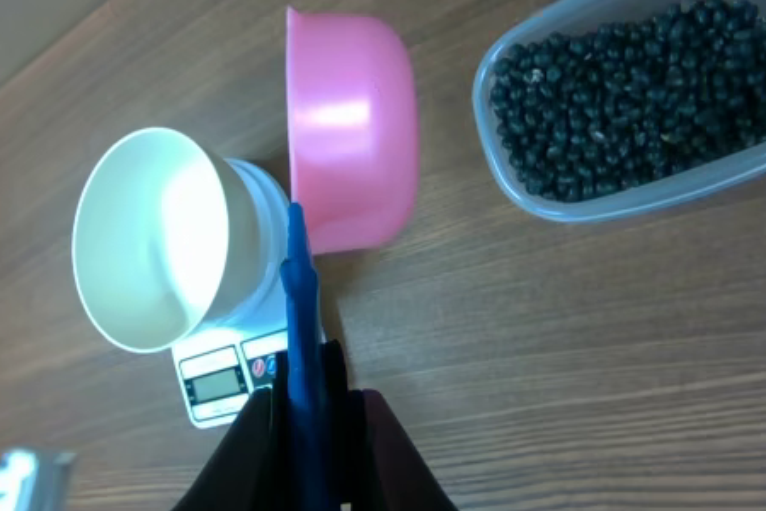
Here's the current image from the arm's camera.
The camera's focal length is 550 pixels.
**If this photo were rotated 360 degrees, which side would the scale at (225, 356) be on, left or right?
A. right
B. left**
B.

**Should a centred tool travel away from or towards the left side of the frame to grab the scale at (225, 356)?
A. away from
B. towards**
B.

